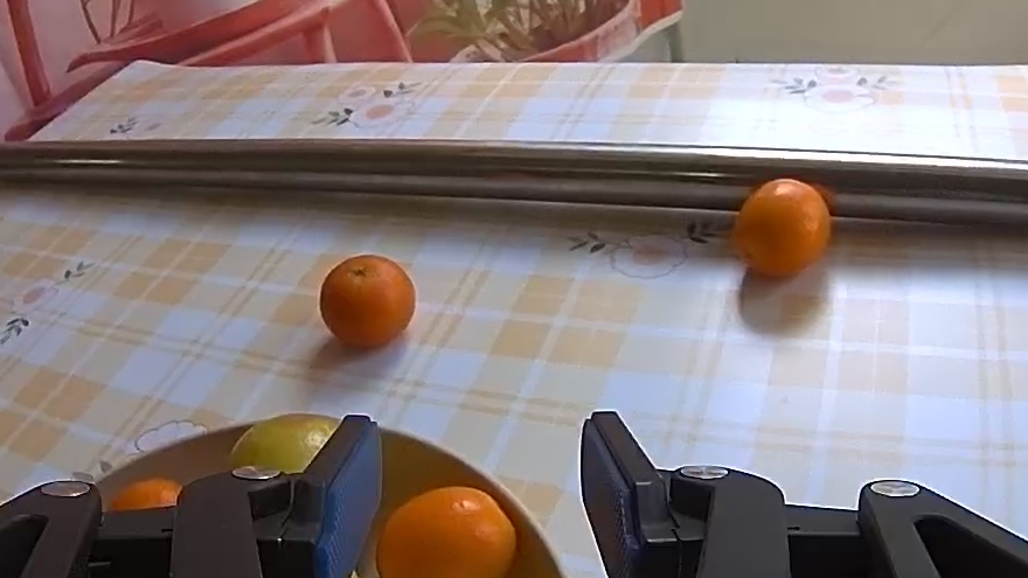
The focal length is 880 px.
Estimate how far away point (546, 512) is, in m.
0.263
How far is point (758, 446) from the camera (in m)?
0.265
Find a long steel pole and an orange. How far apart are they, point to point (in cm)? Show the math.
Long steel pole: at (907, 189), depth ≈ 32.3 cm
Orange: at (784, 227), depth ≈ 31.6 cm
Offset across the image ≈ 6.0 cm
Depth offset = 32.3 - 31.6 = 0.7 cm
Straight-line distance = sqrt(offset across the image^2 + depth offset^2) = sqrt(6.0^2 + 0.7^2) = 6.0 cm
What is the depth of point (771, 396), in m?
0.280
